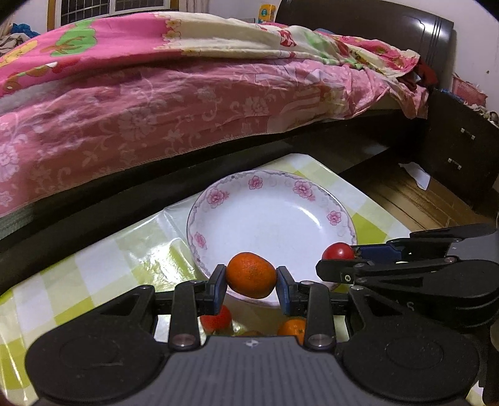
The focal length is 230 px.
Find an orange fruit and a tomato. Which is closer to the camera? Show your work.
Orange fruit: pixel (250, 275), depth ≈ 13.1 cm
Tomato: pixel (340, 250), depth ≈ 18.4 cm
Comparison: 13.1 < 18.4
Closer: orange fruit
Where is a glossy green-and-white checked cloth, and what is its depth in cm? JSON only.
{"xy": [149, 253], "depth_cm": 23.8}
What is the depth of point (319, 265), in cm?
18.2
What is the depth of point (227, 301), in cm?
21.6
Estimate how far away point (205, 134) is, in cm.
28.2
